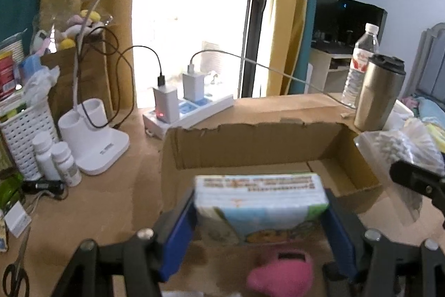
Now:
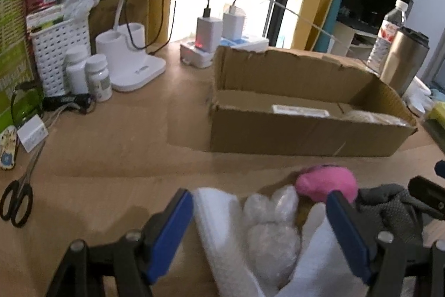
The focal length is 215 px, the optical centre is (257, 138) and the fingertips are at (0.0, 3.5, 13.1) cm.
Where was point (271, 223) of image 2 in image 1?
out of view
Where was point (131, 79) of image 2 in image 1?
[97, 161]
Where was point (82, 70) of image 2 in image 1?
[50, 159]
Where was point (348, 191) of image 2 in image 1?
[297, 289]
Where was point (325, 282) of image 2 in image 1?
out of view
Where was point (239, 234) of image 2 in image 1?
out of view
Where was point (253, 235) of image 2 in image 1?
out of view
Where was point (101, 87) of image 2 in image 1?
[70, 174]
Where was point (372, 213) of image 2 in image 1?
[340, 286]
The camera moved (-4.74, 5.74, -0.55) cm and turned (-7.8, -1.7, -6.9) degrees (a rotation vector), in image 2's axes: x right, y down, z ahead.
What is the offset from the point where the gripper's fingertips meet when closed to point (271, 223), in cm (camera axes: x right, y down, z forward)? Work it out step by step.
Match in image 1: out of view, so can't triangulate
Depth ≈ 13.5 cm
Right of the camera ≈ 1.0 cm
Down from the camera ≈ 5.7 cm
From the fingertips = (right, down, depth) - fingertips = (1.0, 5.7, 13.5) - (0.0, 3.5, 13.1) = (1.0, 2.2, 0.4) cm
Would closing now pinch that exact spot? no
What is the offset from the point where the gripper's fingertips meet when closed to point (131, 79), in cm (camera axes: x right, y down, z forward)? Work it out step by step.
Match in image 1: (97, 161)
Lens distortion: too large to triangulate
Depth ≈ 26.7 cm
Right of the camera ≈ -18.3 cm
Down from the camera ≈ -8.6 cm
From the fingertips = (right, down, depth) - fingertips = (-18.3, -8.6, 26.7) - (0.0, 3.5, 13.1) = (-18.3, -12.1, 13.6) cm
Would closing now pinch that exact spot? no
